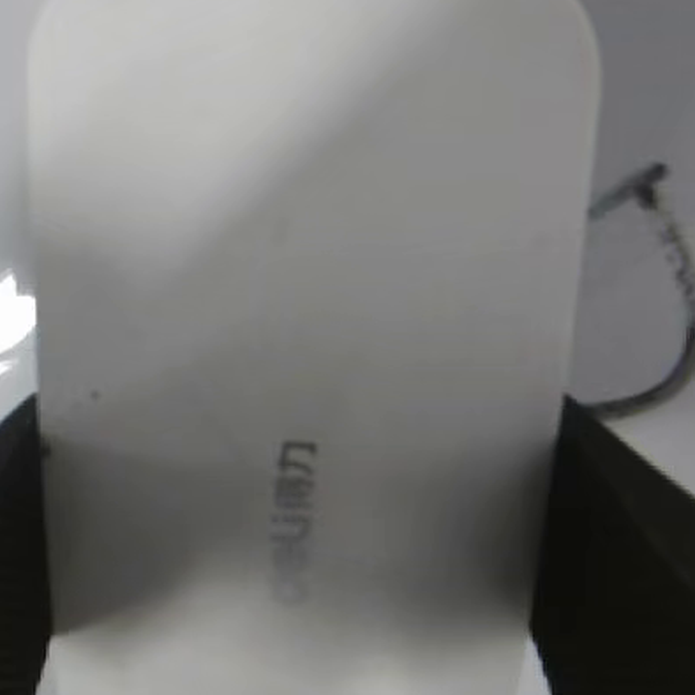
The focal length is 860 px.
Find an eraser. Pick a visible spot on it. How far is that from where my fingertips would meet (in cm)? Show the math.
Where the fingertips would meet: pixel (290, 445), depth: about 12.1 cm
Eraser: pixel (304, 277), depth: about 9.5 cm
Ahead = object depth - fingertip depth = 9.5 - 12.1 = -2.6 cm
Right of the fingertips: about 0.2 cm
Down from the fingertips: about -2.4 cm
Straight-line distance = sqrt(ahead^2 + right^2 + down^2) = sqrt((-2.6)^2 + 0.2^2 + (-2.4)^2) = 3.5 cm
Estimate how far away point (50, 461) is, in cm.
10.2
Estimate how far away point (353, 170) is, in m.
0.09
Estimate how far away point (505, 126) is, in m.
0.09
